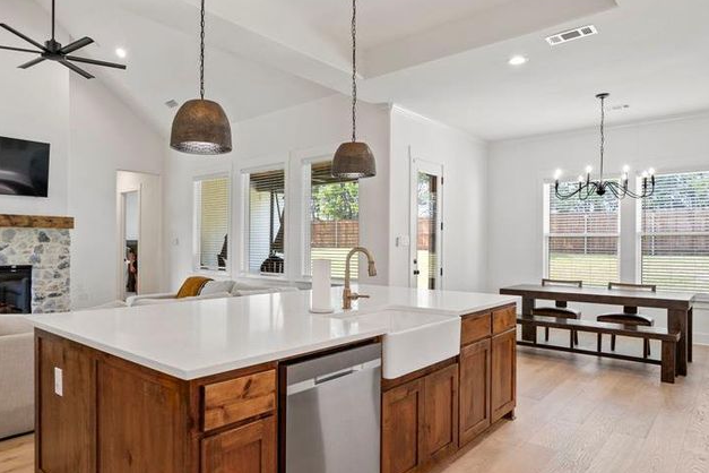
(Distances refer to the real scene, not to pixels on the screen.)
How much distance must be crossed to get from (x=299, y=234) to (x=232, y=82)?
87.6 inches

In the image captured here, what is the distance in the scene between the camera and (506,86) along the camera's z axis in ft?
16.7

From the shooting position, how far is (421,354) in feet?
7.98

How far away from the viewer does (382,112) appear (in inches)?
221

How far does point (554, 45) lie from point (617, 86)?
1508 millimetres

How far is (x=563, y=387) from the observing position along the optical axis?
4.42m

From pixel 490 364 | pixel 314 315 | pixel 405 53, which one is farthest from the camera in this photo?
pixel 405 53

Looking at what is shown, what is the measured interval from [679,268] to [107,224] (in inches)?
317

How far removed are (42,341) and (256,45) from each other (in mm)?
2709

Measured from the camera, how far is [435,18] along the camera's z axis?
4.08 m

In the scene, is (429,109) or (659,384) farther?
(429,109)

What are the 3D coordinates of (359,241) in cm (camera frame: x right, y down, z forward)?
(3, 6, 584)

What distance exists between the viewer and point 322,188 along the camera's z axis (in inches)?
245

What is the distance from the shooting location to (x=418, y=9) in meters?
3.91

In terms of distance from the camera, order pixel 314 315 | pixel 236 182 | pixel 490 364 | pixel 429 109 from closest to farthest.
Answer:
pixel 314 315 → pixel 490 364 → pixel 429 109 → pixel 236 182

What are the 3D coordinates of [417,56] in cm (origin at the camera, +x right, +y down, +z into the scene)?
(53, -158, 436)

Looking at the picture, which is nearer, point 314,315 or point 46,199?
point 314,315

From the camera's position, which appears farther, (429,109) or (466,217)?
(466,217)

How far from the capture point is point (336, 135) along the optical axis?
592 centimetres

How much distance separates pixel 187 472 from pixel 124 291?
811cm

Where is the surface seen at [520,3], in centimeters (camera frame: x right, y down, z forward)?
(120, -171, 376)

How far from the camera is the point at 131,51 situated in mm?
6496

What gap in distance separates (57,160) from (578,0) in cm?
672
